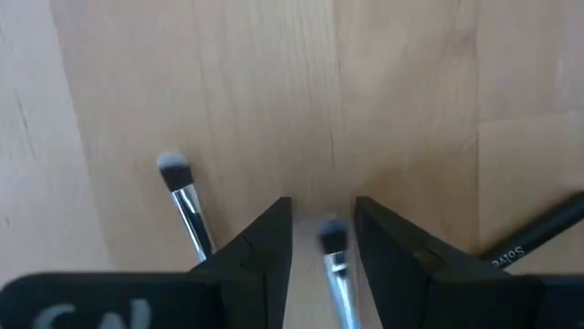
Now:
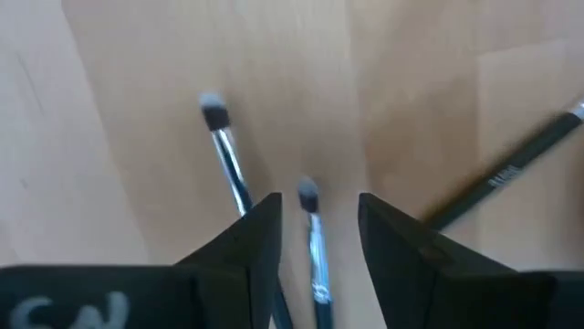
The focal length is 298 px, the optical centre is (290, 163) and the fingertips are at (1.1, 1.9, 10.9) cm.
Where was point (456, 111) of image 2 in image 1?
[456, 176]
